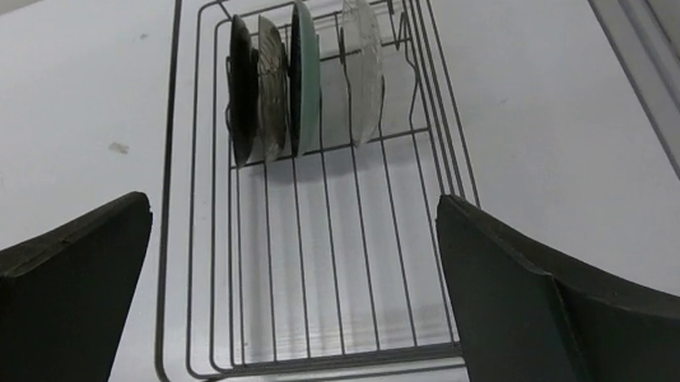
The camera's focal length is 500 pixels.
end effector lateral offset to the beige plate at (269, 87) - left 3 cm
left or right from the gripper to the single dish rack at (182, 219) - left
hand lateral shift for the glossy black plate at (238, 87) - left 6 cm
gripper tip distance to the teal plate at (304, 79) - 29 cm
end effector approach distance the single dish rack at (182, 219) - 20 cm
